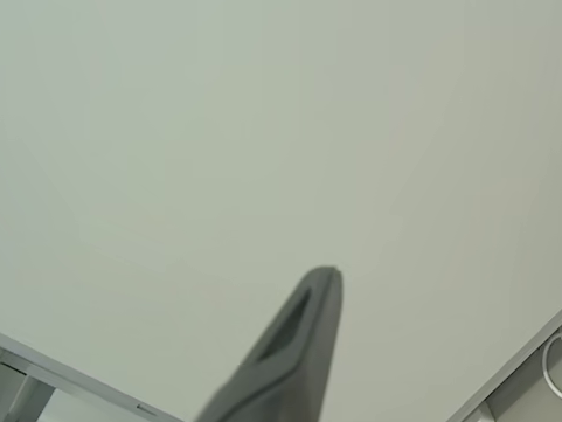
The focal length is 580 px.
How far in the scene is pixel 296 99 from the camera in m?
0.73

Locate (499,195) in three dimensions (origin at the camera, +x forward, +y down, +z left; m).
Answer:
(0.724, -0.024, -0.283)

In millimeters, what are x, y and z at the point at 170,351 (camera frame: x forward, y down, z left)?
(940, 215, 164)

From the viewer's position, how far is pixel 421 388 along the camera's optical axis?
0.89 meters

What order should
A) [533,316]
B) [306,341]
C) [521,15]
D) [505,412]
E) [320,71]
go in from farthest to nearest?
1. [505,412]
2. [533,316]
3. [320,71]
4. [521,15]
5. [306,341]

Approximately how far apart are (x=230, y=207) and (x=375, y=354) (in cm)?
30.9

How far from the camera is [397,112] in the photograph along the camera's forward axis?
27.94 inches

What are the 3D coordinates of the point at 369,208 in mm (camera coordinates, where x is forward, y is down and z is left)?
(771, -4, -115)

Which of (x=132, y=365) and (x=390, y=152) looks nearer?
(x=390, y=152)

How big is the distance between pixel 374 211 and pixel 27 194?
1.470 ft

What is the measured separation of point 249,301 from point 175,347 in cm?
14.9

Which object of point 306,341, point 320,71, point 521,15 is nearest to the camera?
point 306,341

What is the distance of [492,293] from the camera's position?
78.8 cm

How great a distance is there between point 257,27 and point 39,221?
0.40 m

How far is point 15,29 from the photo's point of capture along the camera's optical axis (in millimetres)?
771

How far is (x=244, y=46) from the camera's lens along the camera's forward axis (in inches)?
28.30

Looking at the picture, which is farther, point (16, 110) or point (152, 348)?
point (152, 348)

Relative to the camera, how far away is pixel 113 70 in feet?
2.51

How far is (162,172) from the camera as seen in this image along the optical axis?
0.81 m

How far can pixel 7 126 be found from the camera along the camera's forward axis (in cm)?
82.6

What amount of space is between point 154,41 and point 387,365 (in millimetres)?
545

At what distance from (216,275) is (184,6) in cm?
35.3

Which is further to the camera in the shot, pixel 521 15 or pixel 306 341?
pixel 521 15
